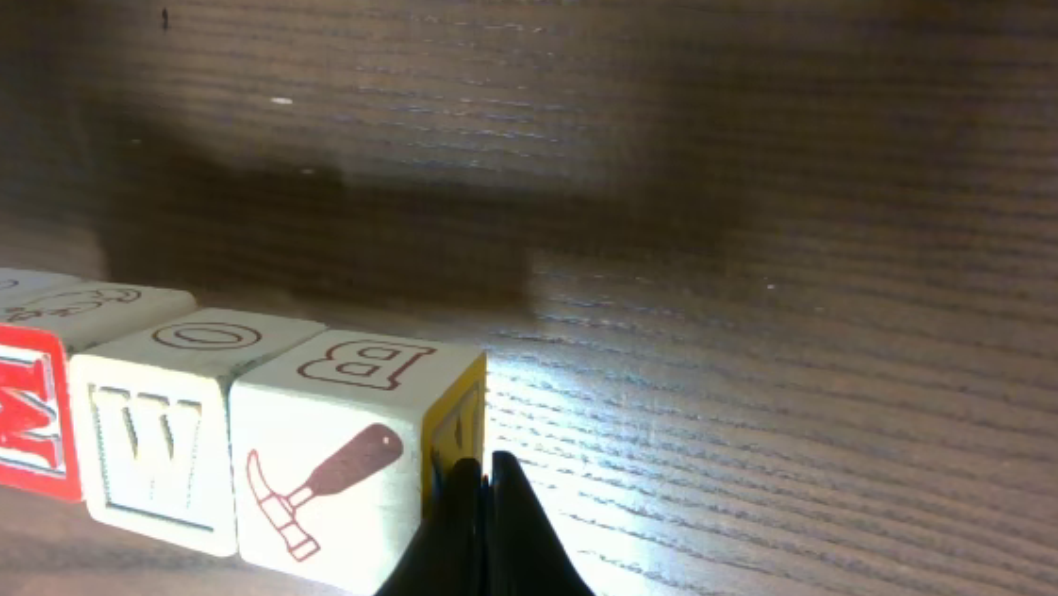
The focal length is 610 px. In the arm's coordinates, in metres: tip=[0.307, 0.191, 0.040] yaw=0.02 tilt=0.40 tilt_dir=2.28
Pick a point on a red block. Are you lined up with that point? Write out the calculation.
Red block: at (2, 359)
Where the gripper would land: (524, 407)
Offset right in the image ≈ -0.080 m
Offset up in the image ≈ 0.021 m
Image right, in the arm's axes = (cos(yaw), sin(yaw)) = (cos(0.02), sin(0.02)) = (1.000, 0.020)
Image up, in the arm's axes = (-sin(yaw), cos(yaw)) = (-0.020, 1.000)
Move = offset right · image right + offset up · image up = -0.080 · (1.000, 0.020) + 0.021 · (-0.020, 1.000) = (-0.080, 0.019) m
Goal = tip + move = (0.307, 0.191) + (-0.080, 0.019) = (0.227, 0.210) m
Distance to move = √((-0.080)² + 0.019²) = 0.082 m
Lined up (within 0.02 m)? 0.082 ≥ 0.02, so no
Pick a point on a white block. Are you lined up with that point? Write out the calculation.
White block: at (363, 406)
Where the gripper would land: (524, 407)
Offset right in the image ≈ -0.011 m
Offset up in the image ≈ 0.019 m
Image right, in the arm's axes = (cos(yaw), sin(yaw)) = (cos(0.02), sin(0.02)) = (1.000, 0.020)
Image up, in the arm's axes = (-sin(yaw), cos(yaw)) = (-0.020, 1.000)
Move = offset right · image right + offset up · image up = -0.011 · (1.000, 0.020) + 0.019 · (-0.020, 1.000) = (-0.011, 0.019) m
Goal = tip + move = (0.307, 0.191) + (-0.011, 0.019) = (0.296, 0.210) m
Distance to move = √((-0.011)² + 0.019²) = 0.022 m
Lined up (within 0.02 m)? 0.022 ≥ 0.02, so no
